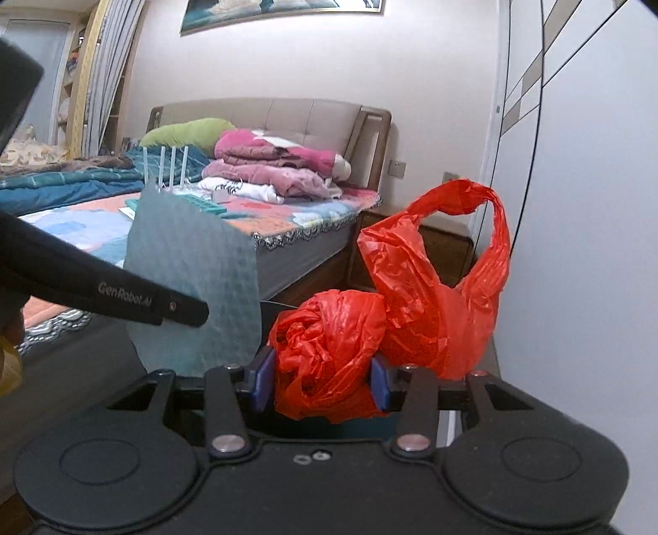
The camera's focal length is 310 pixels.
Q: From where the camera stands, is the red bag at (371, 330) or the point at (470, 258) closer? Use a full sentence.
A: Looking at the red bag at (371, 330) and the point at (470, 258), what sits nearer the lens is the red bag at (371, 330).
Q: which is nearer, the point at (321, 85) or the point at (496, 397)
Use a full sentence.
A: Between the point at (321, 85) and the point at (496, 397), the one closer to the camera is the point at (496, 397).
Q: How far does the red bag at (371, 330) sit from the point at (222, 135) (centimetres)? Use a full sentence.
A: The real-world distance between the point at (222, 135) and the red bag at (371, 330) is approximately 158.5 cm.
